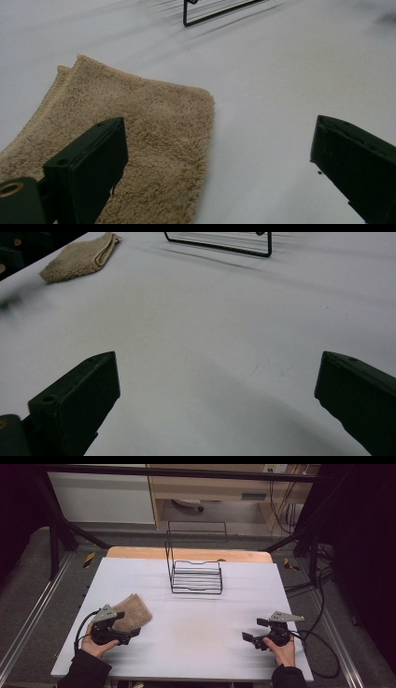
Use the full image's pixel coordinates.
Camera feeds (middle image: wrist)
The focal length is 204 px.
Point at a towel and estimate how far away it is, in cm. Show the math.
Position in the image: (79, 256)
Edges: (41, 270), (114, 248)
Span in pixels = √((114 - 41)² + (270 - 248)²) = 76 px
Actual span ≈ 15.3 cm
Depth = focal length × actual span / span in pixels = 204 × 15.3 / 76 = 41.1 cm
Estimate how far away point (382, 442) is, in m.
0.063
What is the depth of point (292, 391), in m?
0.133
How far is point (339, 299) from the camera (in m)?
0.169
